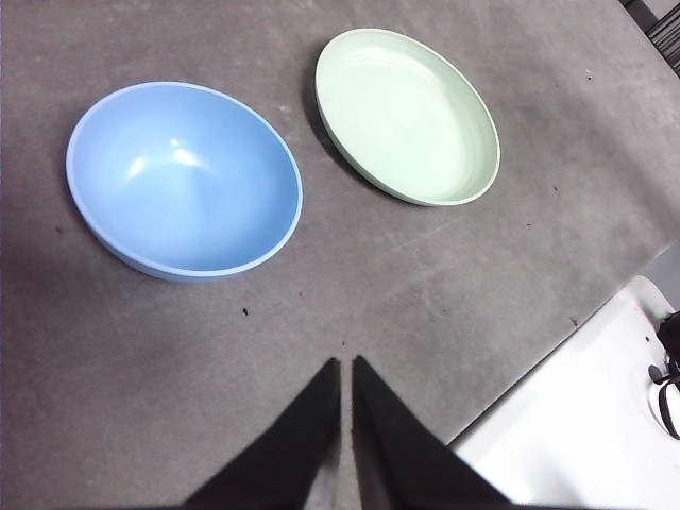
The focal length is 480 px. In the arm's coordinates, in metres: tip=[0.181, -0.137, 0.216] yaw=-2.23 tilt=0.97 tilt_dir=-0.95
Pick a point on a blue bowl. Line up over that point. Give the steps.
Blue bowl: pixel (185, 183)
Where the gripper would land: (219, 474)
Offset right in the image ≈ -0.051 m
Offset up in the image ≈ 0.183 m
Image right, in the arm's axes = (cos(yaw), sin(yaw)) = (cos(-2.23), sin(-2.23)) = (-0.612, -0.790)
Image up, in the arm's axes = (-sin(yaw), cos(yaw)) = (0.790, -0.612)
Move = offset right × image right + offset up × image up = -0.051 × (-0.612, -0.790) + 0.183 × (0.790, -0.612) = (0.176, -0.072) m
Target = tip + move = (0.181, -0.137) + (0.176, -0.072) = (0.357, -0.209) m
Length of the move = √(0.176² + (-0.072)²) = 0.190 m
Lined up to begin with (within 0.02 m)? 0.190 ≥ 0.02, so no
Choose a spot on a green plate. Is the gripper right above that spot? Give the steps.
Green plate: pixel (402, 114)
Where the gripper would land: (219, 474)
Offset right in the image ≈ 0.134 m
Offset up in the image ≈ 0.334 m
Image right, in the arm's axes = (cos(yaw), sin(yaw)) = (cos(-2.23), sin(-2.23)) = (-0.612, -0.790)
Image up, in the arm's axes = (-sin(yaw), cos(yaw)) = (0.790, -0.612)
Move = offset right × image right + offset up × image up = 0.134 × (-0.612, -0.790) + 0.334 × (0.790, -0.612) = (0.182, -0.310) m
Target = tip + move = (0.181, -0.137) + (0.182, -0.310) = (0.363, -0.447) m
Length of the move = √(0.182² + (-0.310)²) = 0.359 m
Lined up (within 0.02 m)? 0.359 ≥ 0.02, so no
